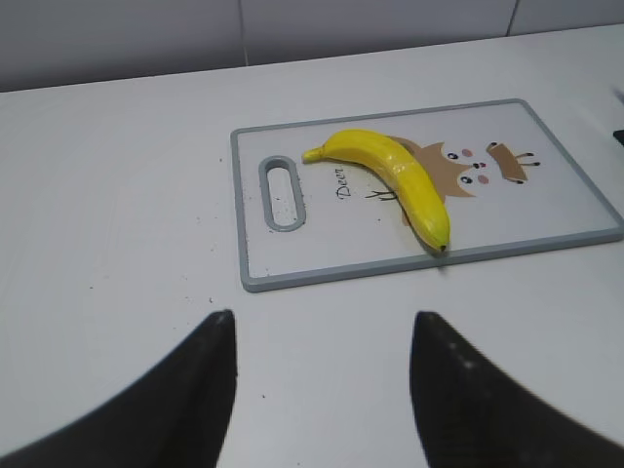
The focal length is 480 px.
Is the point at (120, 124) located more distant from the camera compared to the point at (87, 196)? Yes
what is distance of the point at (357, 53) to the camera 27.9 in
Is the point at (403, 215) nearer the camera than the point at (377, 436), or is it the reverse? The point at (377, 436)
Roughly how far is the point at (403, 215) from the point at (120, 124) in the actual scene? 14.0 in
